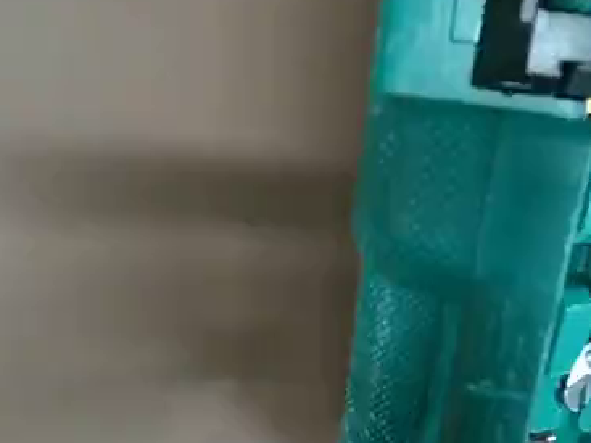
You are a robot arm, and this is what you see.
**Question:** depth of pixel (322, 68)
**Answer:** 12.9 in

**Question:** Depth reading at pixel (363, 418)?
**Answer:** 8.7 in

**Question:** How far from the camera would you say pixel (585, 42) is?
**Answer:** 4.7 in

